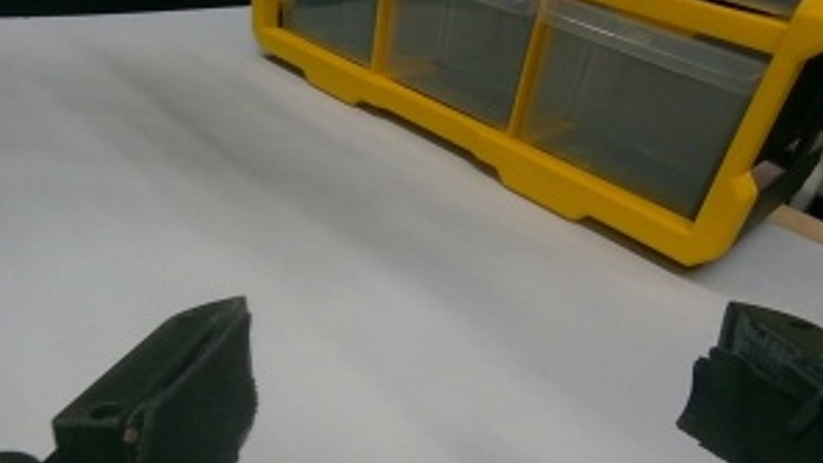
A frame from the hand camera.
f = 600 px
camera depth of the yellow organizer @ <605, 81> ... 30.8 cm
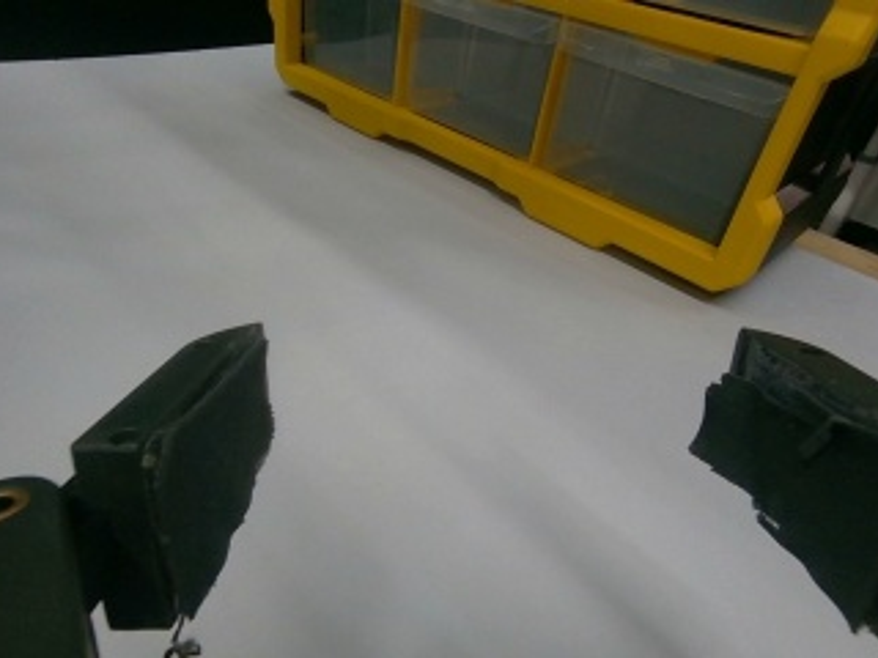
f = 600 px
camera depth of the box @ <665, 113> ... 29.0 cm
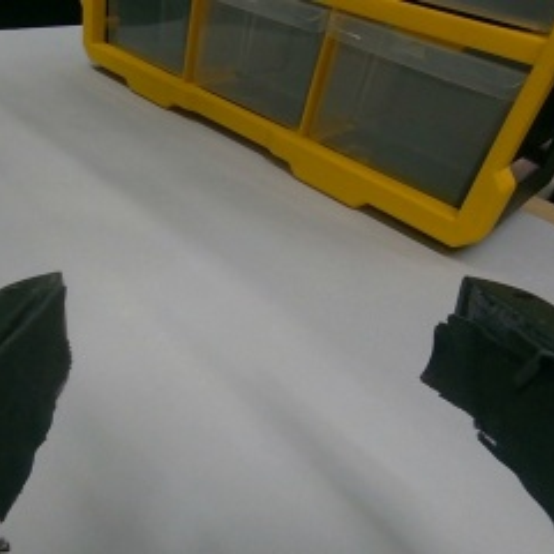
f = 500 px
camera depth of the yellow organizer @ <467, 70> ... 25.7 cm
